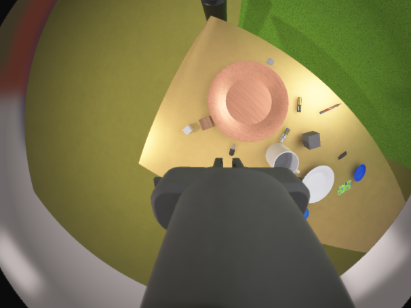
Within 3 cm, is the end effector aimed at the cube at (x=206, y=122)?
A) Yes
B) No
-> B)
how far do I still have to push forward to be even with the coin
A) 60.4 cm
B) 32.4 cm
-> B)
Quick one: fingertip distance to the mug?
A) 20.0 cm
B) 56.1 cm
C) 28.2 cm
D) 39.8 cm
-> D)
